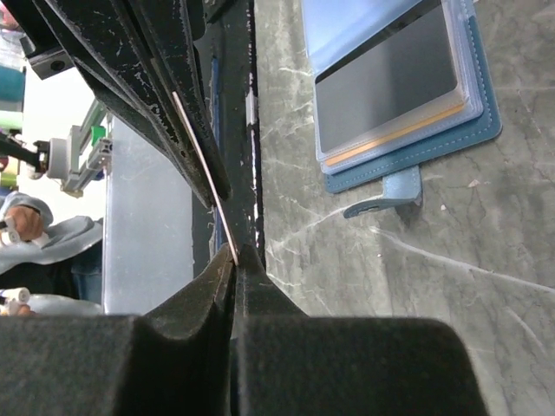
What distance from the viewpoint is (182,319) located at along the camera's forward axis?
2.98 inches

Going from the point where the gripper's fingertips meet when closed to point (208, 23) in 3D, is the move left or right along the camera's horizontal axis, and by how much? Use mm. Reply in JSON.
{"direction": "left", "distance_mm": 58}

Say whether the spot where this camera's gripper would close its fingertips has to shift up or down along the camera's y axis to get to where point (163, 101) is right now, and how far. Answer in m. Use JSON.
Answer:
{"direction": "up", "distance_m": 0.054}

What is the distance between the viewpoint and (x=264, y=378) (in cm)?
3.0

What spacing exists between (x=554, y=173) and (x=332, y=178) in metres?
0.113

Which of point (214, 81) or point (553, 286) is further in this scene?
point (214, 81)

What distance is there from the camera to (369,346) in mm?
32

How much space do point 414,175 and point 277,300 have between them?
0.132m

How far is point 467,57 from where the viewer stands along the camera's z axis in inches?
6.72

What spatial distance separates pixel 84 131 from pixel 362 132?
0.888 m

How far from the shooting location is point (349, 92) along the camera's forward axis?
22.0 centimetres

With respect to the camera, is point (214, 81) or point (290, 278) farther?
point (214, 81)

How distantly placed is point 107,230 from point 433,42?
0.690 m

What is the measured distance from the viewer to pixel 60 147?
933mm

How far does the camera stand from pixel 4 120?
2.148 m

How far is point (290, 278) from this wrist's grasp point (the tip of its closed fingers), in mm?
128

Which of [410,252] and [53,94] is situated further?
[53,94]

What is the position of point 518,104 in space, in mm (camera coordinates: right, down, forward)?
(99, -43, 161)

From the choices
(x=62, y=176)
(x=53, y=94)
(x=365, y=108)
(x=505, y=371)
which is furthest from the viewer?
(x=53, y=94)

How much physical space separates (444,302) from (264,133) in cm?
18.7

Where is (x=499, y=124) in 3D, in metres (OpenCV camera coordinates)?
(0.093, -0.035, 0.163)

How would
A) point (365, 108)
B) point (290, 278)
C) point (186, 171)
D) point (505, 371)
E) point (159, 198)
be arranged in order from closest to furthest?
point (186, 171) → point (505, 371) → point (365, 108) → point (290, 278) → point (159, 198)

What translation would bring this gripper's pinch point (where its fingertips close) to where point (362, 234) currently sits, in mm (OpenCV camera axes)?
(65, -3, 72)

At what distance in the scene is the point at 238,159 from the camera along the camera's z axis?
1.107 ft

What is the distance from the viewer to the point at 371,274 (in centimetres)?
21.4

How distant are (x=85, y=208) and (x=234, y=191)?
38.08 inches

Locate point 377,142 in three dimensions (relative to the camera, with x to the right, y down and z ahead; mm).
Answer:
(52, -35, 202)
